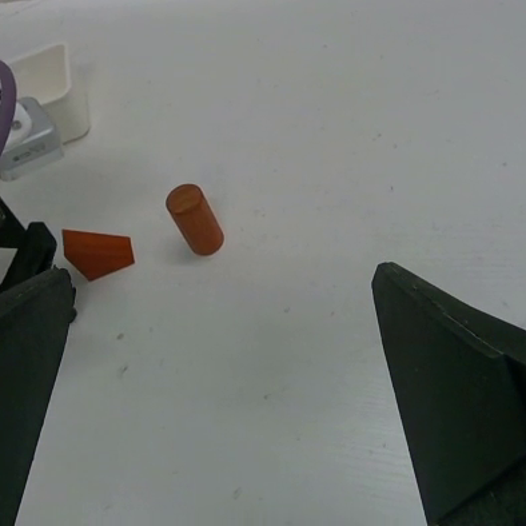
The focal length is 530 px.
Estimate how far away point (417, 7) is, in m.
0.538
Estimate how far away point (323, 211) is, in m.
0.420
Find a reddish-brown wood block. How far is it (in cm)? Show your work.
Pixel: (94, 252)
Opposite edges: (65, 253), (134, 260)
Apparent size = √((134 - 65)² + (260 - 253)²) = 69 px
Real size ≈ 5.5 cm
Distance from the camera = focal length × real size / apparent size = 530 × 5.5 / 69 = 42.2 cm
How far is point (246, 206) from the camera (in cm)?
44.3
